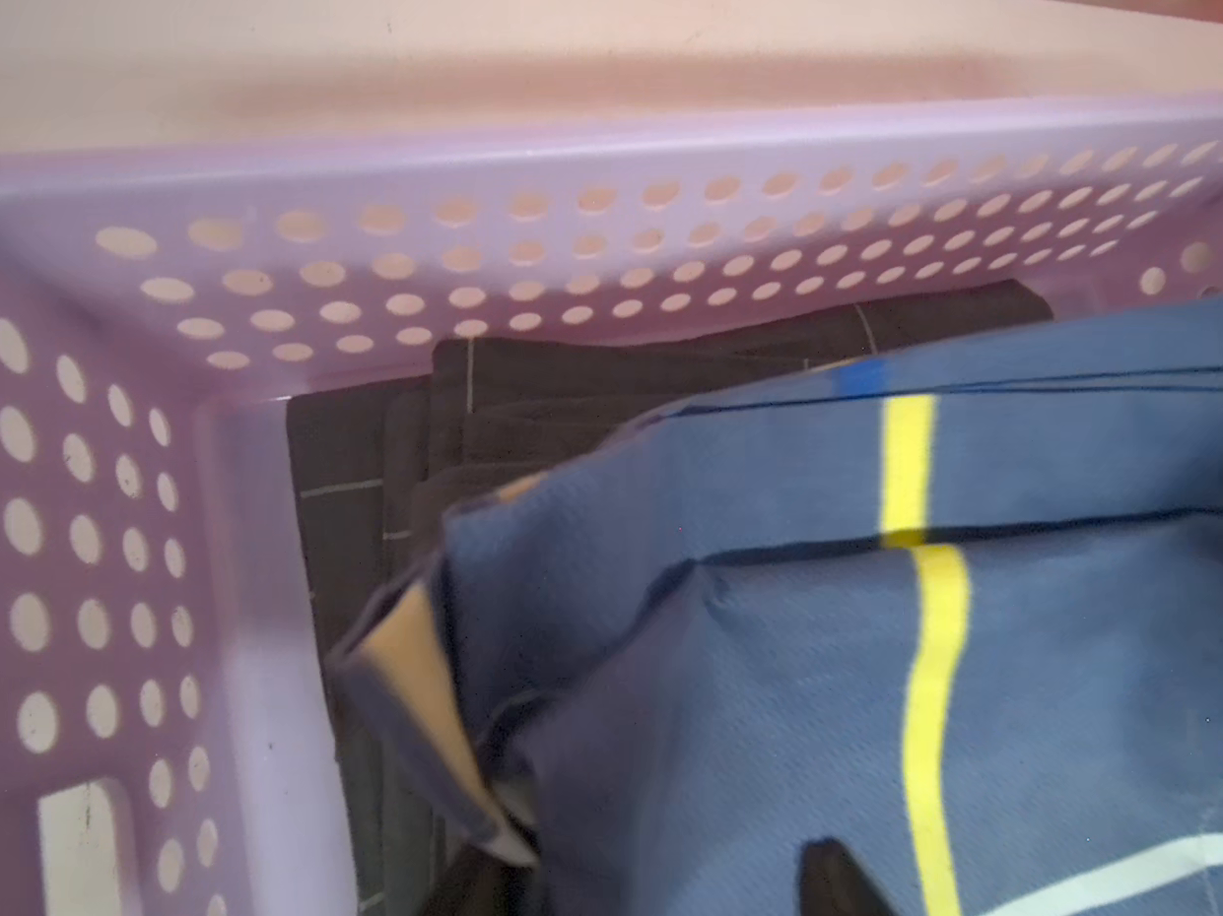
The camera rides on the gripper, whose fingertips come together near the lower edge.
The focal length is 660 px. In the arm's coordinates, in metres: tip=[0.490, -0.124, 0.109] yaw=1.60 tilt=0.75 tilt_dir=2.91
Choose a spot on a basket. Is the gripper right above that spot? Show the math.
Basket: pixel (95, 304)
Where the gripper would land: (576, 783)
Offset right in the image ≈ -0.104 m
Offset up in the image ≈ 0.094 m
Image right, in the arm's axes = (cos(yaw), sin(yaw)) = (cos(1.60), sin(1.60)) = (-0.029, 1.000)
Image up, in the arm's axes = (-sin(yaw), cos(yaw)) = (-1.000, -0.029)
Move = offset right × image right + offset up × image up = -0.104 × (-0.029, 1.000) + 0.094 × (-1.000, -0.029) = (-0.091, -0.107) m
Goal = tip + move = (0.490, -0.124) + (-0.091, -0.107) = (0.399, -0.231) m
Distance to move = √((-0.091)² + (-0.107)²) = 0.140 m
Lined up (within 0.02 m)? 0.140 ≥ 0.02, so no
